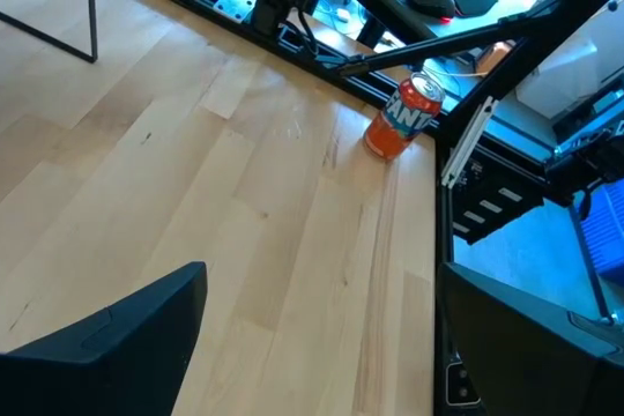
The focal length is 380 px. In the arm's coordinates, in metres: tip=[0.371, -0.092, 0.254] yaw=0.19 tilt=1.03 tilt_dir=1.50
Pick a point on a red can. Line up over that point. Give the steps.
Red can: at (413, 108)
Where the gripper would land: (174, 408)
Offset right in the image ~ 0.231 m
Offset up in the image ~ 0.353 m
Image right, in the arm's axes = (cos(yaw), sin(yaw)) = (cos(0.19), sin(0.19)) = (0.982, 0.189)
Image up, in the arm's axes = (-sin(yaw), cos(yaw)) = (-0.189, 0.982)
Move = offset right * image right + offset up * image up = 0.231 * (0.982, 0.189) + 0.353 * (-0.189, 0.982) = (0.160, 0.390) m
New position = tip + move = (0.371, -0.092) + (0.160, 0.390) = (0.531, 0.298) m
Length of the move = sqrt(0.160**2 + 0.390**2) = 0.422 m
Lined up already (within 0.02 m)? 0.422 >= 0.02, so no
